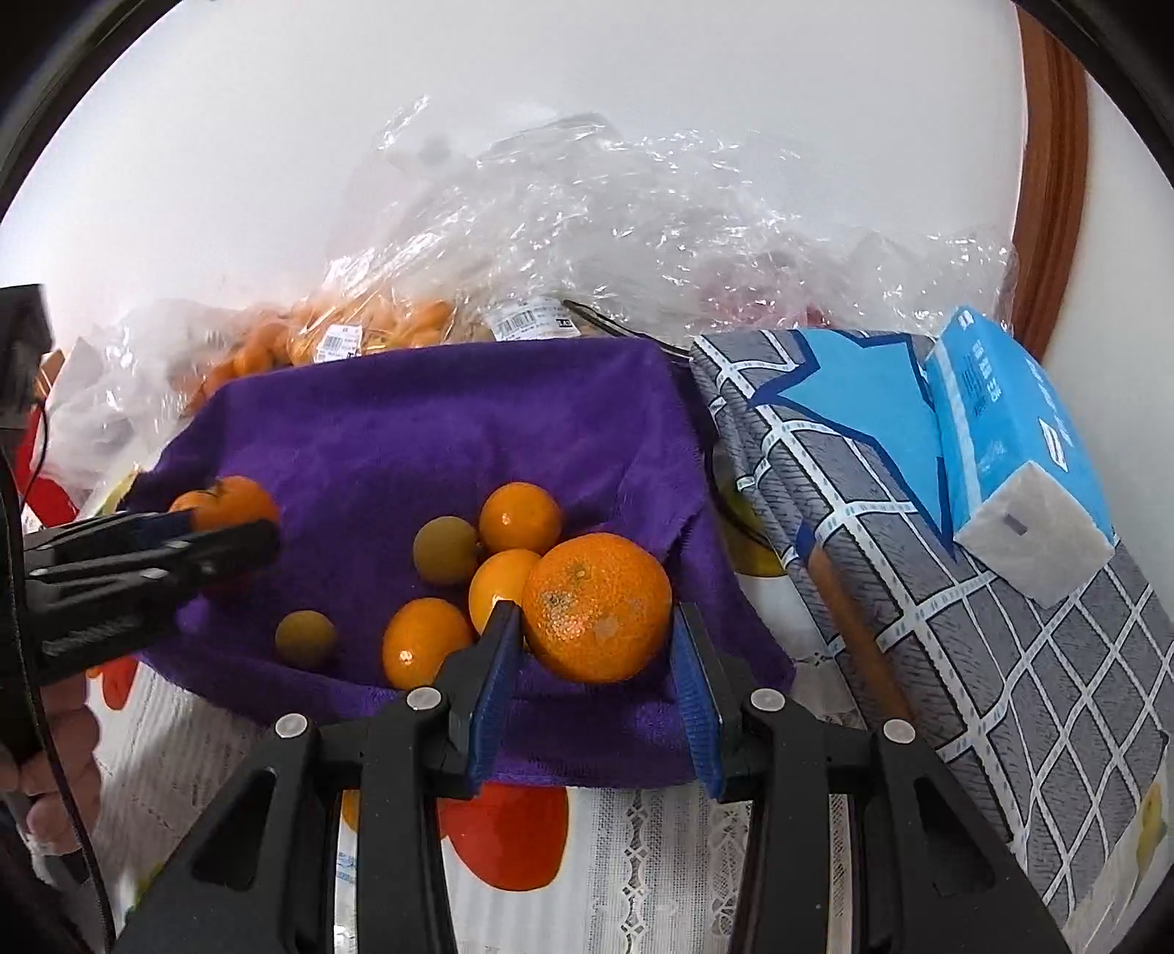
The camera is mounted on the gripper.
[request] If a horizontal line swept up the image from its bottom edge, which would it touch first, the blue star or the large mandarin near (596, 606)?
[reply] the large mandarin
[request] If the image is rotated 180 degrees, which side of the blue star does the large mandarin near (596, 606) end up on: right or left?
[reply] right
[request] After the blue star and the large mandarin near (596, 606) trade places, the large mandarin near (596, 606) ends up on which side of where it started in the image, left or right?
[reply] right
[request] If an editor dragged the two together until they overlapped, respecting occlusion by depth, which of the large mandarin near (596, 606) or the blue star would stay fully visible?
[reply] the large mandarin
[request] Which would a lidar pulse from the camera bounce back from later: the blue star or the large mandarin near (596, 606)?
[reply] the blue star
